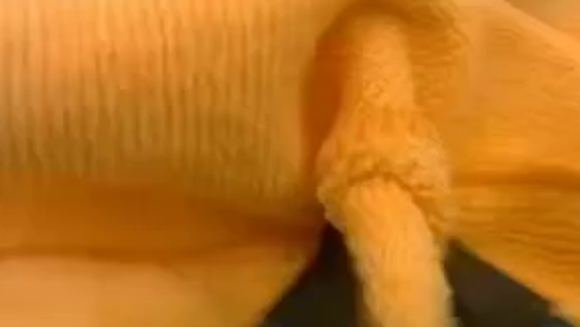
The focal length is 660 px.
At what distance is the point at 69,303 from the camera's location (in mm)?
94

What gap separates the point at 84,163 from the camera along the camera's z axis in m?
0.093

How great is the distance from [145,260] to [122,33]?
1.34 inches

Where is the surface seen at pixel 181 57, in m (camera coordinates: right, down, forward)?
(-0.015, -0.014, 0.090)

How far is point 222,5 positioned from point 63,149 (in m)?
0.029

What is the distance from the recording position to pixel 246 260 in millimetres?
99

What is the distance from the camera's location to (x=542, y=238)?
9.9 centimetres

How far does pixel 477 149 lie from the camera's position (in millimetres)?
102

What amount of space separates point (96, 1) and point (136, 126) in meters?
0.018

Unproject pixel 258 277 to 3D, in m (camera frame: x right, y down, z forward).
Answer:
(-0.004, 0.016, 0.096)

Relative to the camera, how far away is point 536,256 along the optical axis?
0.099m

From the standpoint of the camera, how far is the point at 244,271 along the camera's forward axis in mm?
97

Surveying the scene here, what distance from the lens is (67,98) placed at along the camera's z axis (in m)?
0.089

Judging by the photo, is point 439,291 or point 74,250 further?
point 74,250

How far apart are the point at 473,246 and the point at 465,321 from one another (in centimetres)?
2.7

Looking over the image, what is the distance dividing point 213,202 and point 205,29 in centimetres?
2.5

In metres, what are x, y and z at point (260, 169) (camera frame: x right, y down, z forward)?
(-0.004, 0.001, 0.095)

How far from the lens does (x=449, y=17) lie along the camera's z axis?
9.9 centimetres
